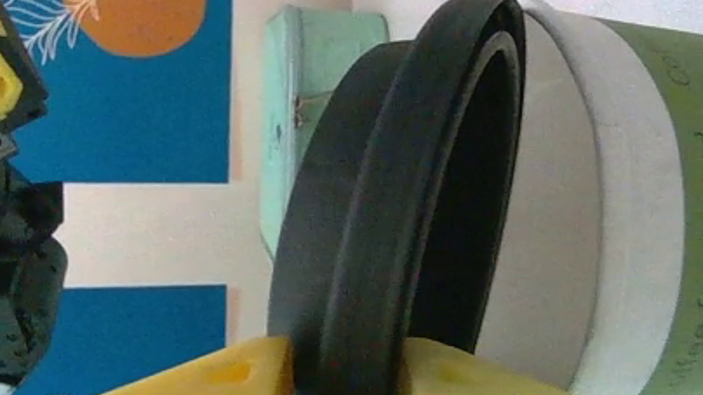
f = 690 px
Q: Please state the horizontal and vertical adjustment that aligns the gripper's axis with the lid seen at <378, 282>.
[A] 4 millimetres right / 21 millimetres down
[B] 4 millimetres right / 21 millimetres up
A: B
